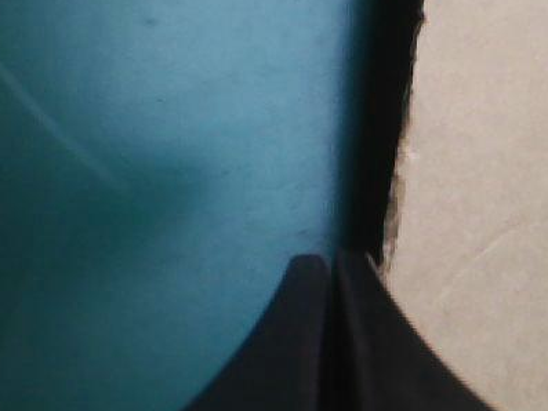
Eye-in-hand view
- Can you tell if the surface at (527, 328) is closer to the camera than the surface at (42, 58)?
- No
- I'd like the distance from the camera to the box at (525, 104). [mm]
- 194 mm
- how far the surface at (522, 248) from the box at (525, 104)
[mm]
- 44 mm
